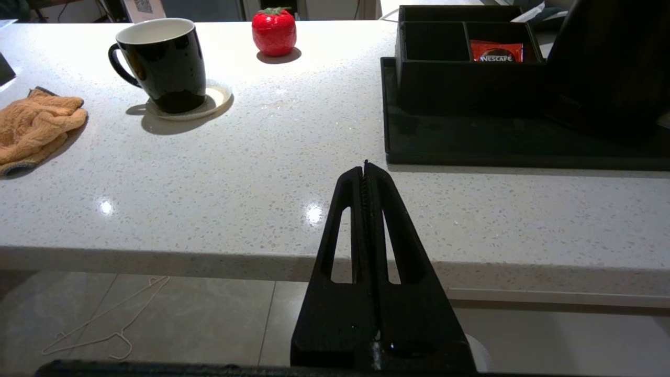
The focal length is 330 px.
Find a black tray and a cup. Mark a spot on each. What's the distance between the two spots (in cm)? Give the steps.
Black tray: pixel (429, 140), depth ~ 36.0 cm
Cup: pixel (157, 43), depth ~ 36.7 cm
Gap in the image plane ~ 31.9 cm
Depth gap = 36.7 - 36.0 = 0.7 cm
Distance = sqrt(gap in the image plane**2 + depth gap**2) = sqrt(31.9**2 + 0.7**2) = 31.9 cm
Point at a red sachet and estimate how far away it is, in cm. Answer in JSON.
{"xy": [489, 51], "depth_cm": 41.1}
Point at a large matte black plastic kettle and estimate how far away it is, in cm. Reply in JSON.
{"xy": [608, 61], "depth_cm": 33.1}
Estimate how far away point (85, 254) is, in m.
0.28
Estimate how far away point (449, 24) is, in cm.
40.6
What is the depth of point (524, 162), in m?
0.33
